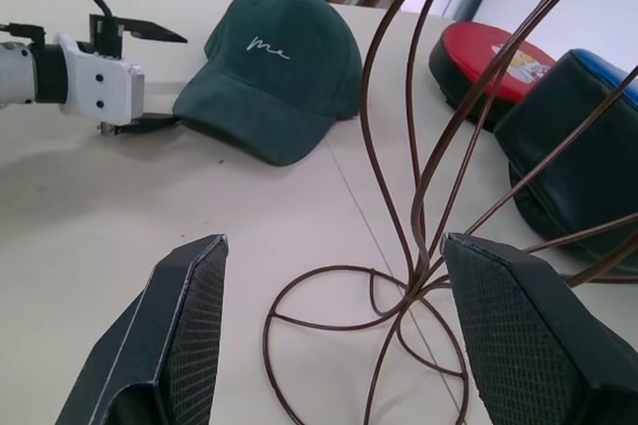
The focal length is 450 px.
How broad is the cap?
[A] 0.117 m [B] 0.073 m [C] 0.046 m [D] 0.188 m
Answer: D
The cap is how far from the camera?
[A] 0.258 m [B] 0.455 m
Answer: B
